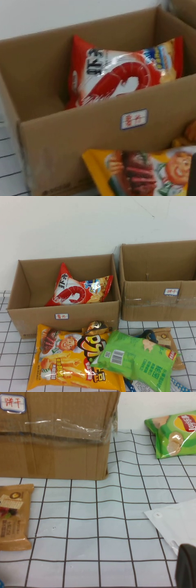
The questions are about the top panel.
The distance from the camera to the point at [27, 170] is 17 inches.
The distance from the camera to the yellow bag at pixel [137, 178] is 16 inches.
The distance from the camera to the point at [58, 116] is 15 inches.
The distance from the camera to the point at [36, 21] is 22 inches.
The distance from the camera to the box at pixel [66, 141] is 16 inches.
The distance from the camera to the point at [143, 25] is 25 inches.
